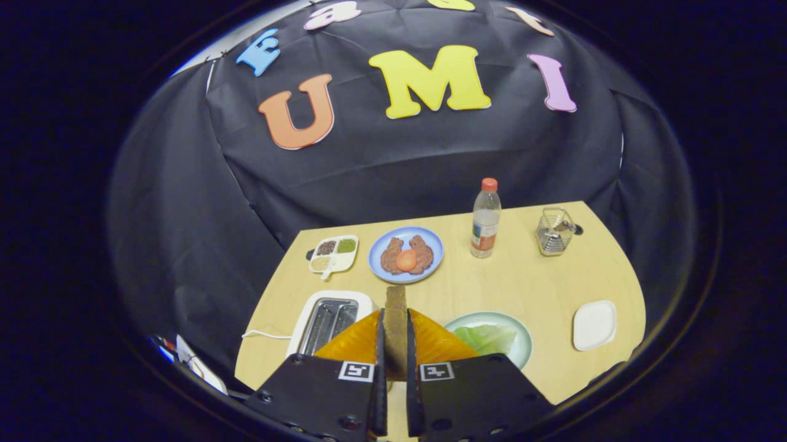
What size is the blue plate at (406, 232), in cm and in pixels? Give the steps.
True size ~ 20.3 cm
Edges: (369, 255), (442, 255)
Size in the image = 442 - 369 = 73 px
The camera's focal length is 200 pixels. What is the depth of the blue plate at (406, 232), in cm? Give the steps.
Depth = focal length * true size / size in the image = 200 * 20.3 / 73 = 55.6 cm
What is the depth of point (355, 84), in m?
0.49
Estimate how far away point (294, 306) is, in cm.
45.6
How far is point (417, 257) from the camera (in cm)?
50.6
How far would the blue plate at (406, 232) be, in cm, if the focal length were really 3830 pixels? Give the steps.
Depth = focal length * true size / size in the image = 3830 * 20.3 / 73 = 1065.1 cm
